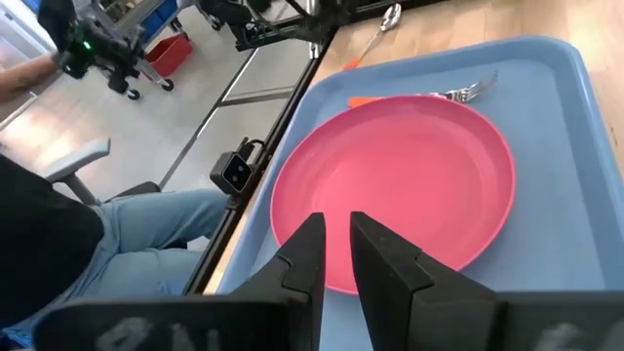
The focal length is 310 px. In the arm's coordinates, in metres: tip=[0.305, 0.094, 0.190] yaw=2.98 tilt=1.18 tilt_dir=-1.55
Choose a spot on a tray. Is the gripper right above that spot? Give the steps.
Tray: at (556, 252)
Where the gripper would land: below the image
Offset right in the image ≈ 0.116 m
Offset up in the image ≈ 0.067 m
Image right, in the arm's axes = (cos(yaw), sin(yaw)) = (cos(2.98), sin(2.98)) = (-0.987, 0.161)
Image up, in the arm's axes = (-sin(yaw), cos(yaw)) = (-0.161, -0.987)
Move = offset right × image right + offset up × image up = 0.116 × (-0.987, 0.161) + 0.067 × (-0.161, -0.987) = (-0.125, -0.047) m
Goal = tip + move = (0.305, 0.094) + (-0.125, -0.047) = (0.180, 0.047) m
Distance to move = √((-0.125)² + (-0.047)²) = 0.134 m
Lined up (within 0.02 m)? 0.134 ≥ 0.02, so no
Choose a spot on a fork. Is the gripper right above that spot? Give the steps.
Fork: at (462, 96)
Where the gripper would land: below the image
Offset right in the image ≈ 0.113 m
Offset up in the image ≈ 0.279 m
Image right, in the arm's axes = (cos(yaw), sin(yaw)) = (cos(2.98), sin(2.98)) = (-0.987, 0.161)
Image up, in the arm's axes = (-sin(yaw), cos(yaw)) = (-0.161, -0.987)
Move = offset right × image right + offset up × image up = 0.113 × (-0.987, 0.161) + 0.279 × (-0.161, -0.987) = (-0.156, -0.257) m
Goal = tip + move = (0.305, 0.094) + (-0.156, -0.257) = (0.149, -0.163) m
Distance to move = √((-0.156)² + (-0.257)²) = 0.301 m
Lined up (within 0.02 m)? 0.301 ≥ 0.02, so no
